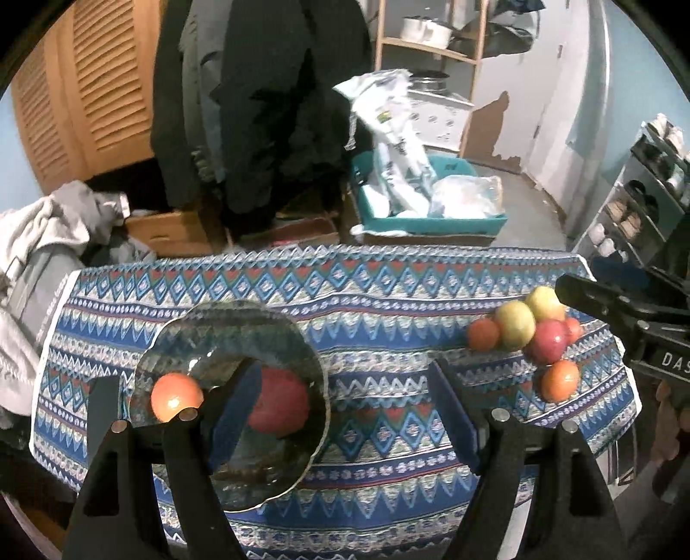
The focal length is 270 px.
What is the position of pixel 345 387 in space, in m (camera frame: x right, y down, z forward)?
(0.002, 0.105, 0.273)

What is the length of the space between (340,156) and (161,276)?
432 millimetres

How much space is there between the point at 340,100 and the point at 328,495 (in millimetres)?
633

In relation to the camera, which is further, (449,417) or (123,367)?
(123,367)

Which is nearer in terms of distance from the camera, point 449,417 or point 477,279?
point 449,417

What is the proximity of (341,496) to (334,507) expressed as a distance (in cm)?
1.6

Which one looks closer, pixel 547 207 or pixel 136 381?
pixel 136 381

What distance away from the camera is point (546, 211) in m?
1.245

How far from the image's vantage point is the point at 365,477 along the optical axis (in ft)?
0.698

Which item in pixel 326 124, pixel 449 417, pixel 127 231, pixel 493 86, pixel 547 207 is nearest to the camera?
pixel 449 417

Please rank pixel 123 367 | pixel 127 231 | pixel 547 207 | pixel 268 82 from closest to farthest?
pixel 123 367, pixel 268 82, pixel 127 231, pixel 547 207

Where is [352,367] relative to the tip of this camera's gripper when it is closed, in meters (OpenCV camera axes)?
(0.010, 0.050, 0.154)

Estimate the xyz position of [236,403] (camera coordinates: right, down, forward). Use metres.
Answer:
(-0.038, 0.040, 0.082)

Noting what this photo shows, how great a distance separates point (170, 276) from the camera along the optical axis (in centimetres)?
35.1

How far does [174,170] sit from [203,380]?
0.477m

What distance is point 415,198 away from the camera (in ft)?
1.791

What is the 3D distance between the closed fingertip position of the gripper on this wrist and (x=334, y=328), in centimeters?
18.0

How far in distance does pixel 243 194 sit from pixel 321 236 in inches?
10.64

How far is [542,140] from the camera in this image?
1.185 m

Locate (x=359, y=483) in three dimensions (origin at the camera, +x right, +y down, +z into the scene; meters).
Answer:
(0.016, 0.188, 0.207)

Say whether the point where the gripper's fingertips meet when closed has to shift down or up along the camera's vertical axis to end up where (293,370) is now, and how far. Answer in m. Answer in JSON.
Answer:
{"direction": "down", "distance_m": 0.053}

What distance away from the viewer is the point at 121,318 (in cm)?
31.0

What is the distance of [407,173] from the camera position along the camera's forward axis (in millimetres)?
517

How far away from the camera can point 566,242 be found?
1.088 meters

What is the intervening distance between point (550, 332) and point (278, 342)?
0.361 m

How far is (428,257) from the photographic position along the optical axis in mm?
391

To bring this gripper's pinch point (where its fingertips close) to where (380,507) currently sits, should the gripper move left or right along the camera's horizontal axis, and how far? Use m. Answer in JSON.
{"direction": "right", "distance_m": 0.036}
